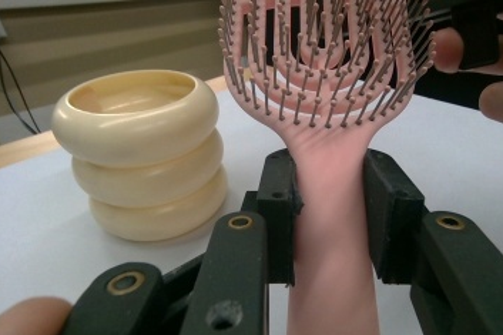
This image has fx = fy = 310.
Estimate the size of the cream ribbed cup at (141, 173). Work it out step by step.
Physical size ~ 12.6 cm
Endpoints: (130, 71), (149, 240)
Apparent size = sqrt((149 - 130)**2 + (240 - 71)**2) = 170 px
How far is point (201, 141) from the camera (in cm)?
20.5
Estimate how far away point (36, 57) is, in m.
1.155
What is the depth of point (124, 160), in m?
0.181
